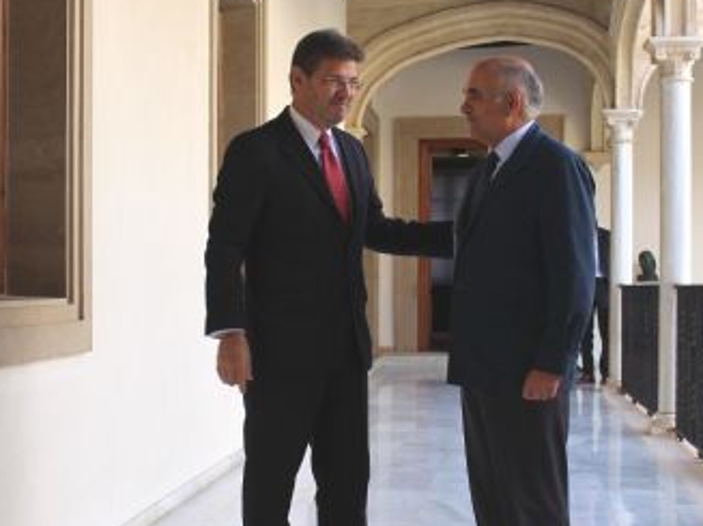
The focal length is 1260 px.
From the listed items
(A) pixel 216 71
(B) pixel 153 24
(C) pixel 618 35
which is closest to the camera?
(B) pixel 153 24

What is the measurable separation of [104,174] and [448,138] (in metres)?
11.9

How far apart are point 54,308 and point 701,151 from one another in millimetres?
12955

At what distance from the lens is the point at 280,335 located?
3194 millimetres

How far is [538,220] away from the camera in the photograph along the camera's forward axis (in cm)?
310

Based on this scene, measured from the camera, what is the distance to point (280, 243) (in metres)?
3.22

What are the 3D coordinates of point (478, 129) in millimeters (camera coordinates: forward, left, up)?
(3251, -326, 343)

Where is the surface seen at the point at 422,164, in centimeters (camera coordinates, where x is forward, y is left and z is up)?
(1619, -91, 127)

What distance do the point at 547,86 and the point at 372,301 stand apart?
345cm

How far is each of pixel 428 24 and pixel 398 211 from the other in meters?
3.88

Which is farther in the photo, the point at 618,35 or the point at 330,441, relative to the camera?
the point at 618,35

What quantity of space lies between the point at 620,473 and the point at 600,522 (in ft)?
4.28

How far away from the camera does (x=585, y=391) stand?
11.0m

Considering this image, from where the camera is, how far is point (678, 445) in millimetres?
7418

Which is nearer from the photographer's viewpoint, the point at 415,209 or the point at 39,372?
the point at 39,372

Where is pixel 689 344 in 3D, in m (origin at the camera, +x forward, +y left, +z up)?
(7.24, -1.94, -0.47)

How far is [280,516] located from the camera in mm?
3248

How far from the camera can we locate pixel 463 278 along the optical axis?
320 cm

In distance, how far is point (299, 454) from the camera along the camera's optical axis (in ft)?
10.7

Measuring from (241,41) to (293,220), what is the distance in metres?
4.50

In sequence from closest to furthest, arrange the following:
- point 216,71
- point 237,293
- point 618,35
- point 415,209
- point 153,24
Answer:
point 237,293, point 153,24, point 216,71, point 618,35, point 415,209

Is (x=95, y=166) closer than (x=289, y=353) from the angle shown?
No

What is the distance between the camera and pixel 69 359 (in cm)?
406
